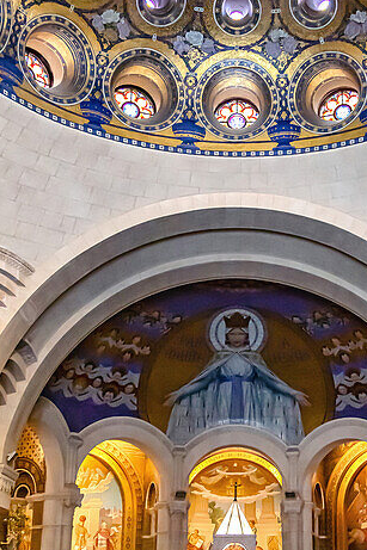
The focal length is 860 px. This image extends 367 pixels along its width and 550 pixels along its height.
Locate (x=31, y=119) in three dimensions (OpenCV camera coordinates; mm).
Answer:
(-2713, -2793, 16091)

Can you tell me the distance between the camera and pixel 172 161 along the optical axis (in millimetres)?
16955

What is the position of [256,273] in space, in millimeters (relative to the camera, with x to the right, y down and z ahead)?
(1634, -19, 19143)

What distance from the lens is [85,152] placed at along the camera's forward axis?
16547 millimetres

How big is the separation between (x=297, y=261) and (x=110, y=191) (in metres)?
4.43

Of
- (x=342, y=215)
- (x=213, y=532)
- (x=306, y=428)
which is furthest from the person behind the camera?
(x=213, y=532)

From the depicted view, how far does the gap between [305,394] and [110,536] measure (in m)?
9.95

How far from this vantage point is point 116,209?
1652cm

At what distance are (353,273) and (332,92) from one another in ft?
12.4

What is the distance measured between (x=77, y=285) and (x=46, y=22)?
206 inches

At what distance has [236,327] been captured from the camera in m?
23.1

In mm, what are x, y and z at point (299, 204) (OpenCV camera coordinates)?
(2227, -1343, 16451)

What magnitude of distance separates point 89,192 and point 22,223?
4.68 ft

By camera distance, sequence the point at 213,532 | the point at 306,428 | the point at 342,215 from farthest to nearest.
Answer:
1. the point at 213,532
2. the point at 306,428
3. the point at 342,215

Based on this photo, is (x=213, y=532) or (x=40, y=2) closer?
(x=40, y=2)

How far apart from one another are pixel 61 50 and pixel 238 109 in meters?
3.74

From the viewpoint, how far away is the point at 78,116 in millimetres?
16785

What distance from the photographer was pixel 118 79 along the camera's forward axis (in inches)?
703

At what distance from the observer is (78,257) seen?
16120mm

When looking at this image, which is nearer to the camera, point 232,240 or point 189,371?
point 232,240

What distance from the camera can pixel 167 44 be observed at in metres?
17.9

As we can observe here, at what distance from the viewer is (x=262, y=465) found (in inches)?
1131

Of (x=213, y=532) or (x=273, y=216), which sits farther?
(x=213, y=532)
